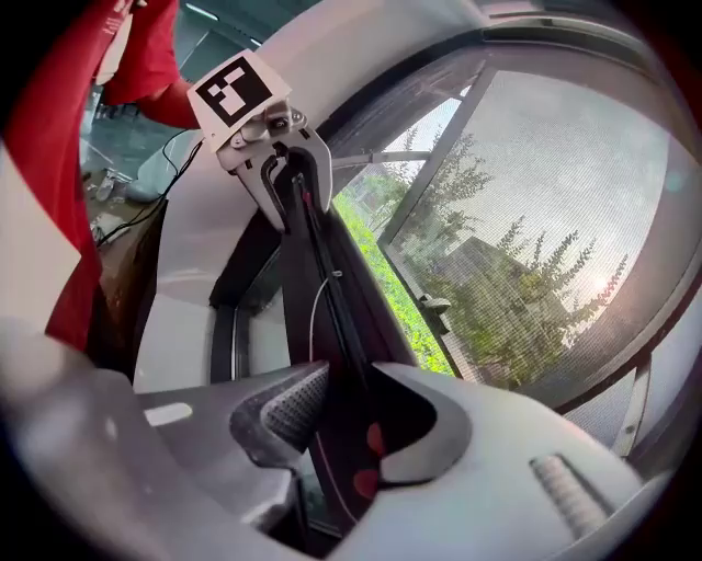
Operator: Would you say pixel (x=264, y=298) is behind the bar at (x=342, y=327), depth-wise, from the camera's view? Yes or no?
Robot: Yes
